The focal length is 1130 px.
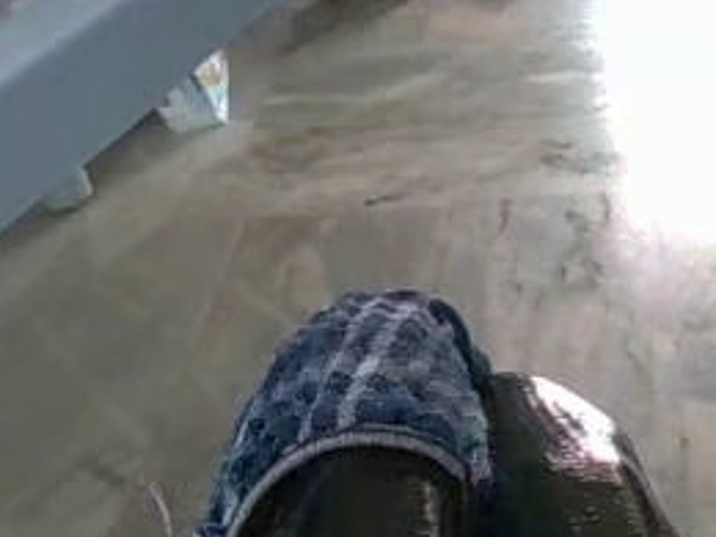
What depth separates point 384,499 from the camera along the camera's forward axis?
69 millimetres

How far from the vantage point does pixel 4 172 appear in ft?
1.070

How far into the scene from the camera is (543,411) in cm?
7.9

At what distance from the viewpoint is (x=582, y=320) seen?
124.9cm

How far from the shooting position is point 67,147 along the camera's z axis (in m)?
0.349

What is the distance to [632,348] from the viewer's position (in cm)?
119.4

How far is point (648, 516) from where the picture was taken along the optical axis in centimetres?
7.0

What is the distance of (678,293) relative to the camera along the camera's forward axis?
49.76 inches

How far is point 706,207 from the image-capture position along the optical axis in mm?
1394
